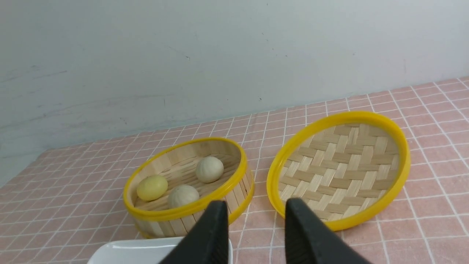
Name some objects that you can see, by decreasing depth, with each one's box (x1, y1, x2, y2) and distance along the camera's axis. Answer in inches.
- round wooden basket: [123, 138, 254, 238]; 27.5 in
- white ball: [196, 156, 224, 183]; 23.3 in
- yellow ball: [137, 175, 168, 201]; 23.2 in
- yellow rimmed woven basket: [267, 111, 411, 231]; 20.9 in
- white ball: [168, 184, 200, 208]; 20.9 in

